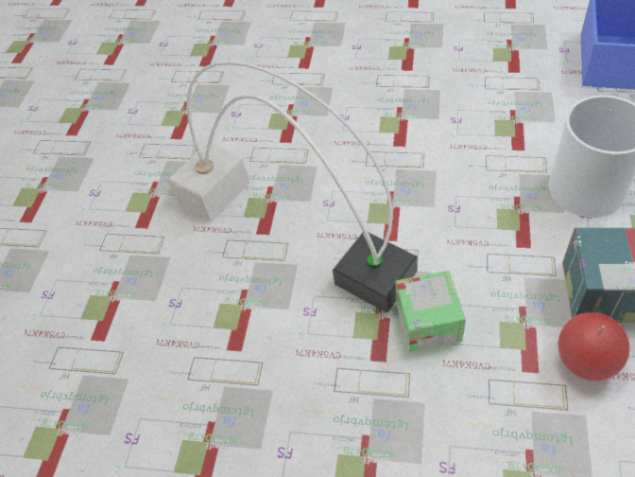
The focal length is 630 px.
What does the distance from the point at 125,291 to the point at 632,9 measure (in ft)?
2.60

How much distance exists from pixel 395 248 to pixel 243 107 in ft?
1.17

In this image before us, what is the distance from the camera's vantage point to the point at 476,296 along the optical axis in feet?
2.26

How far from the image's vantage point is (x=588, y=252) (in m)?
0.63

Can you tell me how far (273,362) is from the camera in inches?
26.47

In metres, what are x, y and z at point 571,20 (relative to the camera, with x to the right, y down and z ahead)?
(0.395, -0.340, 0.956)

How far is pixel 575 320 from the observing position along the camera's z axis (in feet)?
1.97

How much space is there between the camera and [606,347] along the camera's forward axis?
1.883 ft

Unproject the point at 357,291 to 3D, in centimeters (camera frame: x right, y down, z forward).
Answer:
(4.4, 5.8, 69.4)

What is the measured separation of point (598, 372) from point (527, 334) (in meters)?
0.09

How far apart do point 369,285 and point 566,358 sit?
0.21 meters

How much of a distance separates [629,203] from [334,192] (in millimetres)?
363

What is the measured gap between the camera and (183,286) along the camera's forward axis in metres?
0.74

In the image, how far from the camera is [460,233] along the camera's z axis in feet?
2.44

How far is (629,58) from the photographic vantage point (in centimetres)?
81.5

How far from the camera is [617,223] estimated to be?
724 millimetres

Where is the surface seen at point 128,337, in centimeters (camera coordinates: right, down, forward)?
(-20.9, 11.0, 71.3)

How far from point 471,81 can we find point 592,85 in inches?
6.63
